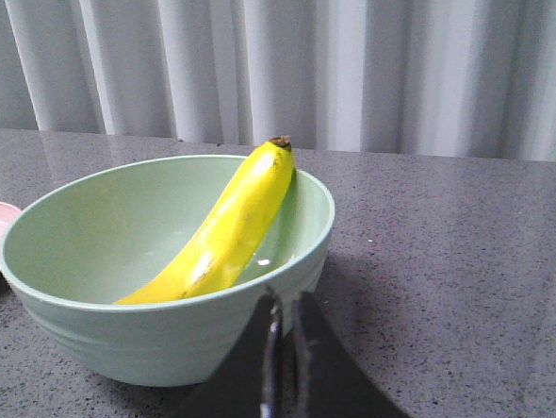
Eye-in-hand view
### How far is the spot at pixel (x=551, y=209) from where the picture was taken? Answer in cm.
47.6 cm

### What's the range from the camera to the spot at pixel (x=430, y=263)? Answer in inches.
15.6 in

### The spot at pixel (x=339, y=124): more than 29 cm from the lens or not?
yes

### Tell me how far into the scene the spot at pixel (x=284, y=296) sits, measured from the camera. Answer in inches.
9.2 in

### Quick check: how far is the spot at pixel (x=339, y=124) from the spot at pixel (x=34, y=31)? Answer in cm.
51.6 cm

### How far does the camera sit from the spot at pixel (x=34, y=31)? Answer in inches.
29.4 in

